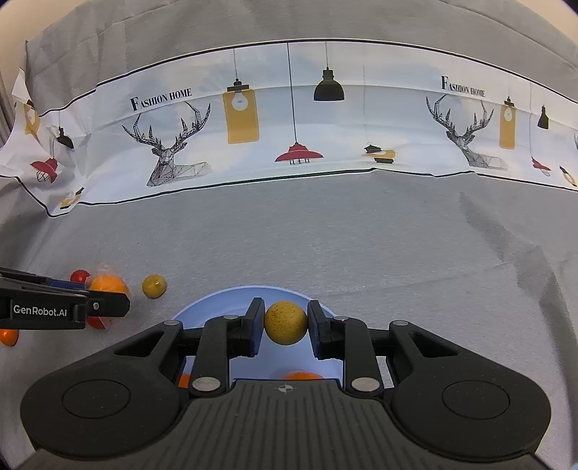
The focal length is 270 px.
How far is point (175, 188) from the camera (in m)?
0.422
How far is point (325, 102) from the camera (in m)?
0.462
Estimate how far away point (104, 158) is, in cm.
48.9
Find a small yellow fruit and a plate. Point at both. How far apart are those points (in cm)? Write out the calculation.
Small yellow fruit: at (285, 319), depth ≈ 12.9 cm
Plate: at (274, 361), depth ≈ 23.3 cm
Gap in the image plane ≈ 7.3 cm
Depth gap = 23.3 - 12.9 = 10.4 cm
Distance = √(gap in the image plane² + depth gap²) = √(7.3² + 10.4²) = 12.7 cm
